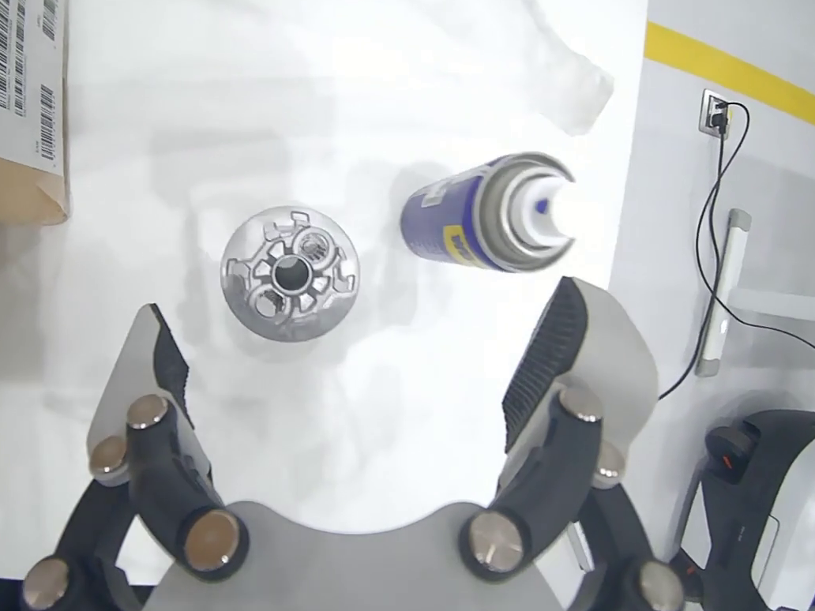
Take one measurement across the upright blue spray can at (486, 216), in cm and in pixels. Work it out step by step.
Physical size ≈ 3.9 cm
Endpoints: (485, 163), (487, 269)
Apparent size = √((487 - 485)² + (269 - 163)²) = 106 px
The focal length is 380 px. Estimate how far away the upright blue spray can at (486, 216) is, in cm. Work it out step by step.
Distance = focal length · physical size / apparent size = 380 · 3.9 / 106 = 14.0 cm
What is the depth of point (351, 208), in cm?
21.7
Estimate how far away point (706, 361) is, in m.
1.013
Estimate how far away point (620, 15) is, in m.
0.233
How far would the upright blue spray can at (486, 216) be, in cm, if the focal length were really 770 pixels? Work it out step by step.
Distance = focal length · physical size / apparent size = 770 · 3.9 / 106 = 28.3 cm
